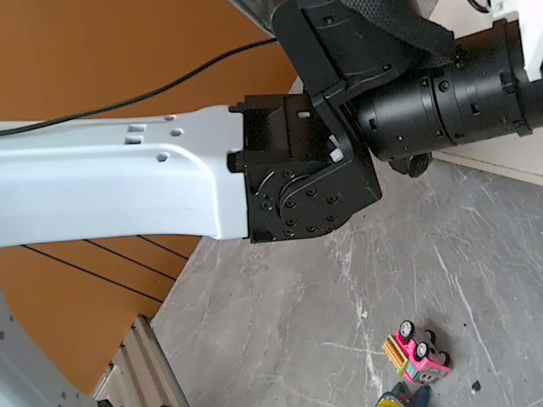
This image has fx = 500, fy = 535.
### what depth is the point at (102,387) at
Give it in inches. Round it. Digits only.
34

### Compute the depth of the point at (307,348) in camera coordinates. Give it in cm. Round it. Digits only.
53

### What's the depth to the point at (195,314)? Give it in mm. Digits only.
736

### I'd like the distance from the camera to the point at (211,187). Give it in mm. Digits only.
289

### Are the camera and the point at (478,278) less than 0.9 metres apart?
Yes.

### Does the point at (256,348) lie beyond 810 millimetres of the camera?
No.

